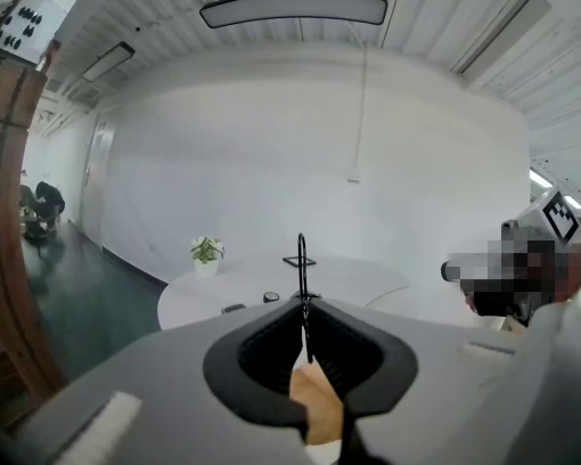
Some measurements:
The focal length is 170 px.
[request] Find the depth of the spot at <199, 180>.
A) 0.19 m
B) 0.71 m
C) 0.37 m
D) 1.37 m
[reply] D
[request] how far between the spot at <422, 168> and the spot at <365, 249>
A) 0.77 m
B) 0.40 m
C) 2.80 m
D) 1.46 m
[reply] A
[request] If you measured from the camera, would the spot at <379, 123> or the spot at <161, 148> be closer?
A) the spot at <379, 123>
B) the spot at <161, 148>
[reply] A
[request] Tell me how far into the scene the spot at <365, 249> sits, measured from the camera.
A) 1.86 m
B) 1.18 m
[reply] B
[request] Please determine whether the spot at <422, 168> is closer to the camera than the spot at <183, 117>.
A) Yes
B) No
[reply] A
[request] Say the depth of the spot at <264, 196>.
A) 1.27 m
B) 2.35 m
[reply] A
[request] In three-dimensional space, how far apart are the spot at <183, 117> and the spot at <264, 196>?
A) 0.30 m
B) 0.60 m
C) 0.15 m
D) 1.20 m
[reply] D
